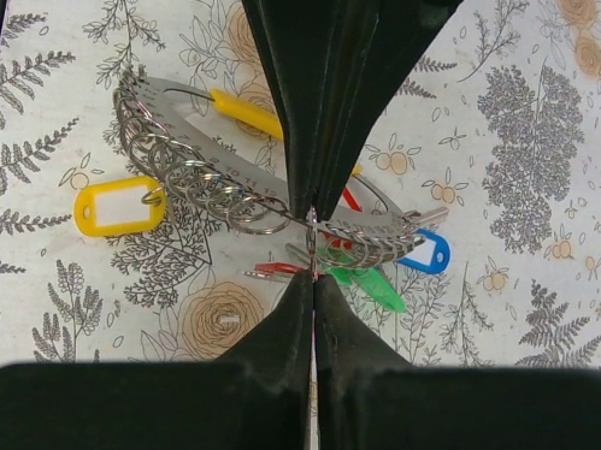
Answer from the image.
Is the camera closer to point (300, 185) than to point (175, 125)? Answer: yes
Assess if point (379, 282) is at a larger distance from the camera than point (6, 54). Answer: yes
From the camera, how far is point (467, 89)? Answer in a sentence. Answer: Seen from the camera, point (467, 89) lies at a depth of 283 mm.
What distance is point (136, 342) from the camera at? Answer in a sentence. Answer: The depth of point (136, 342) is 207 mm.
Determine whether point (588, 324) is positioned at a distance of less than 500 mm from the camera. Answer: yes
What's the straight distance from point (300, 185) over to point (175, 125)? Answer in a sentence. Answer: The distance separating point (300, 185) and point (175, 125) is roughly 51 mm.
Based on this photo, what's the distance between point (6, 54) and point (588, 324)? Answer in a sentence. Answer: Point (588, 324) lies at a distance from point (6, 54) of about 353 mm.
